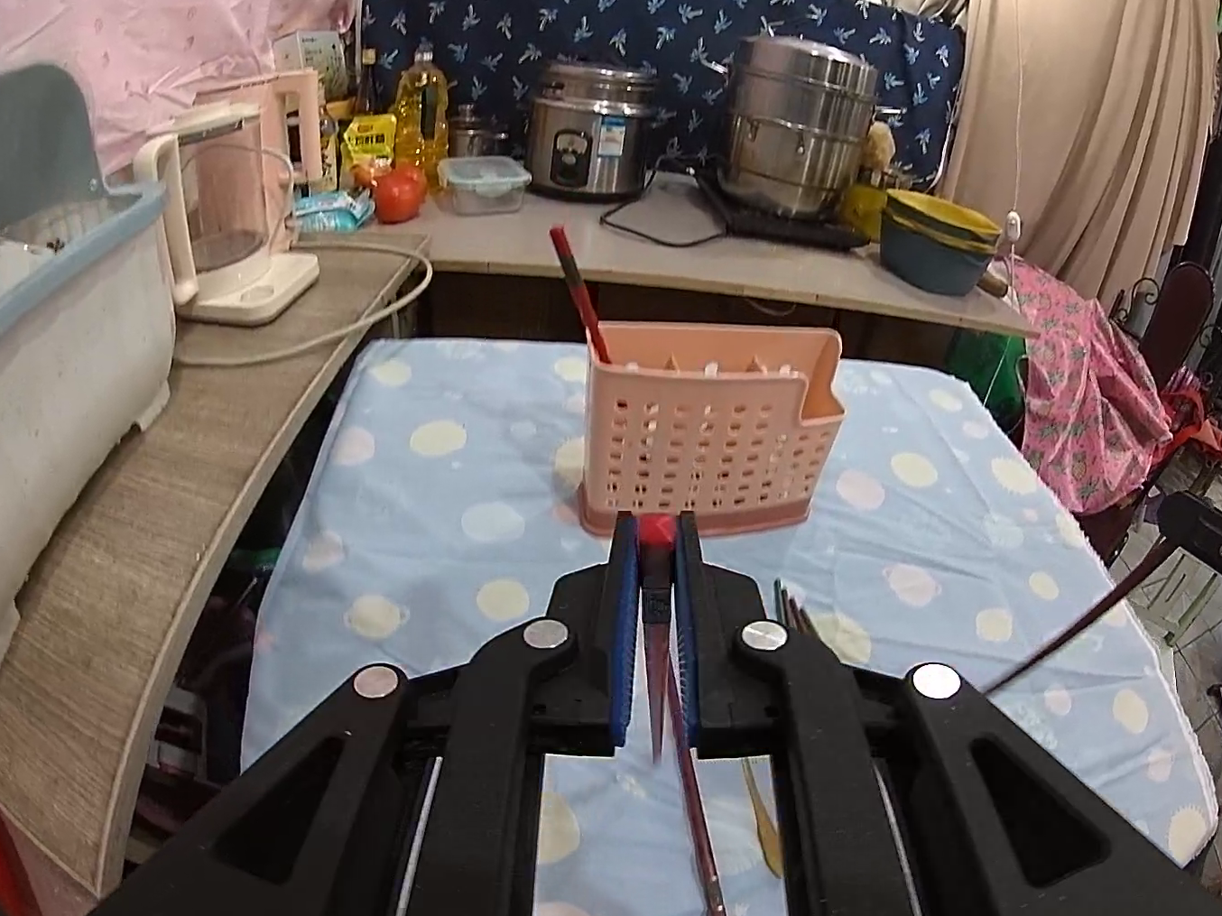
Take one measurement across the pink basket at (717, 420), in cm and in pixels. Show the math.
Real span ≈ 15.8 cm
Edges: (708, 534), (716, 326)
Span in the image = √((716 − 708)² + (534 − 326)²) = 208 px
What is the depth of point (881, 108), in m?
1.113
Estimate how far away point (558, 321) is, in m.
0.906
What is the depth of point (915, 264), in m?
0.904
